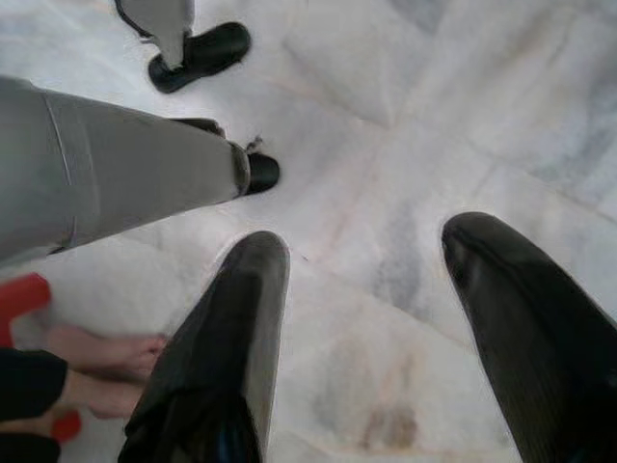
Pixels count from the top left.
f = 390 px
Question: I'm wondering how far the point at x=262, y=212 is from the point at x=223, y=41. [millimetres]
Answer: 296

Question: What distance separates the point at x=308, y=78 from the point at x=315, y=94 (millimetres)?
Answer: 29

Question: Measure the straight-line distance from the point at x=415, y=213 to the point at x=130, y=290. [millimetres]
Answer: 543

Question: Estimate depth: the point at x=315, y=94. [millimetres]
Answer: 670

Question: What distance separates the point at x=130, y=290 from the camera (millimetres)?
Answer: 721

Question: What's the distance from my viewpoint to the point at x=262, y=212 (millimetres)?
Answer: 692

